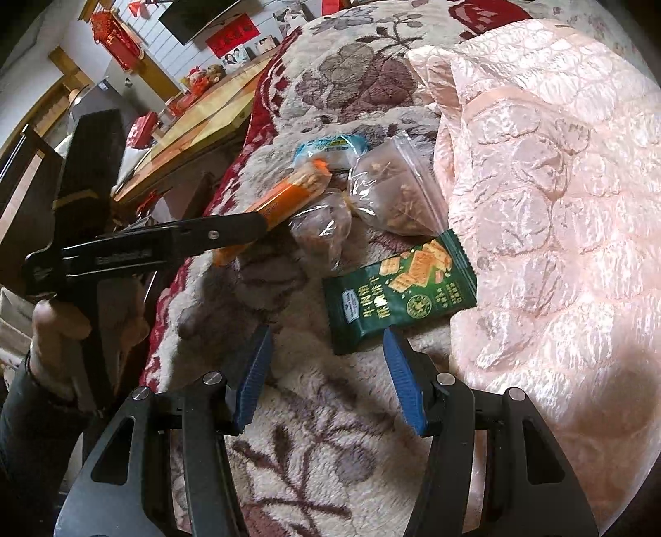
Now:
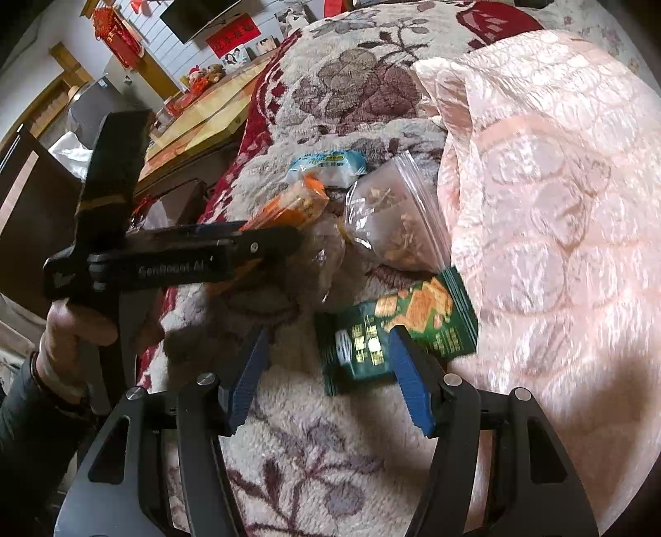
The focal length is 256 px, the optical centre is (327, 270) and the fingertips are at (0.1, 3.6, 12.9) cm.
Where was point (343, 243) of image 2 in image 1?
[349, 214]
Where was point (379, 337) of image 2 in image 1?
[385, 294]
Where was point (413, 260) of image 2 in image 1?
[414, 225]
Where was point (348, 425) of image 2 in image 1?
[358, 381]
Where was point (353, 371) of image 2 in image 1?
[360, 327]
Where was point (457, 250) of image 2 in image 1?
[454, 214]
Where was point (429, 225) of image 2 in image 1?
[427, 195]
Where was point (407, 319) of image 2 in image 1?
[410, 276]
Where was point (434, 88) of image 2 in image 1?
[425, 72]
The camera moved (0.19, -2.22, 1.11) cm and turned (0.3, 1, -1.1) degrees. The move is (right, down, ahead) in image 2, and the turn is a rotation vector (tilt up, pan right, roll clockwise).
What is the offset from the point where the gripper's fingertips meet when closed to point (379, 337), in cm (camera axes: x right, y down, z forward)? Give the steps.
In image 1: (385, 294)
Lens distortion: small
With the camera's turn undone = (385, 294) rotated by (-0.3, -1, 1.1) degrees = (380, 296)
Shift in y = 296 - 337 = -41 px
Pixels from centre = 296 - 270 = 26 px
Depth = (focal length * move down - pixels from centre * move ahead) / shift = (256 * (-2.22) - 26 * 1.11) / (-41) = (-568.32 - 28.86) / (-41) = -597.18 / (-41) = 14.6 cm
Right of the camera ≈ 3.1 cm
Down from the camera ≈ 4.0 cm
From the fingertips = (right, down, depth) - fingertips = (3.1, 4.0, 14.6) - (0.1, 3.6, 12.9) = (3.0, 0.4, 1.7) cm
Between the fingers? no
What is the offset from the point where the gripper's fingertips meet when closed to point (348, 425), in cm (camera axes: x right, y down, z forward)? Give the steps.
In image 1: (358, 381)
Lens distortion: too large to triangulate
Depth by eye ≈ 12.0 cm
Right of the camera ≈ 1.2 cm
Down from the camera ≈ 8.4 cm
From the fingertips = (right, down, depth) - fingertips = (1.2, 8.4, 12.0) - (0.1, 3.6, 12.9) = (1.1, 4.8, -0.9) cm
Between the fingers? no
